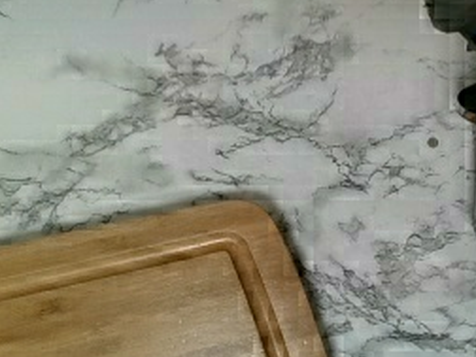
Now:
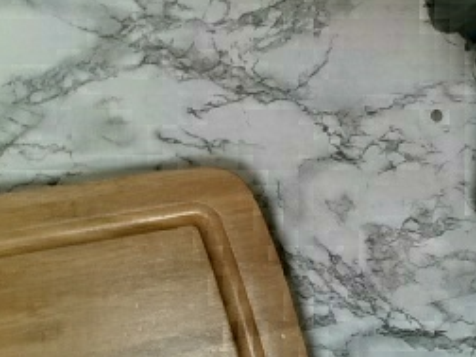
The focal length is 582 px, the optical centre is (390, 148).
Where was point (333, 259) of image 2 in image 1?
[347, 274]
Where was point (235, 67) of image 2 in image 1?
[254, 112]
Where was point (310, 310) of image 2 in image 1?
[329, 320]
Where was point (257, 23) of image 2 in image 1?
[272, 73]
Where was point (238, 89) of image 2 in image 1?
[258, 131]
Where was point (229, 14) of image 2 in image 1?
[248, 67]
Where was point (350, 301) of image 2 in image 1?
[364, 310]
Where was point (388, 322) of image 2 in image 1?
[398, 327]
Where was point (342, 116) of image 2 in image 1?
[349, 148]
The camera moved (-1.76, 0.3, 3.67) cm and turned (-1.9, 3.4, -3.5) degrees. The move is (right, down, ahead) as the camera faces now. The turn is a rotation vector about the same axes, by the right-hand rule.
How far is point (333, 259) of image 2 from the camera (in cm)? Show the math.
Match in image 1: (347, 274)
Lens distortion: small
Corrected for the turn = (347, 274) rotated by (1.9, -3.4, 3.5) degrees = (305, 251)
Disparity in x = 305 - 333 = -28 px
Pixels from centre = 305 - 390 = -85 px
Depth = (focal length · move right - pixels from centre · move ahead) / disparity = (582 · (-1.76) - (-85) · 3.67) / (-28) = (-1024.32 - (-311.95)) / (-28) = -712.37 / (-28) = 25.4 cm
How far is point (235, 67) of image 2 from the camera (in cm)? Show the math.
Match in image 1: (254, 112)
Lens distortion: small
Corrected for the turn = (254, 112) rotated by (1.9, -3.4, 3.5) degrees = (220, 82)
Disparity in x = 220 - 235 = -15 px
Pixels from centre = 220 - 390 = -170 px
Depth = (focal length · move right - pixels from centre · move ahead) / disparity = (582 · (-1.76) - (-170) · 3.67) / (-15) = (-1024.32 - (-623.9)) / (-15) = -400.42 / (-15) = 26.7 cm
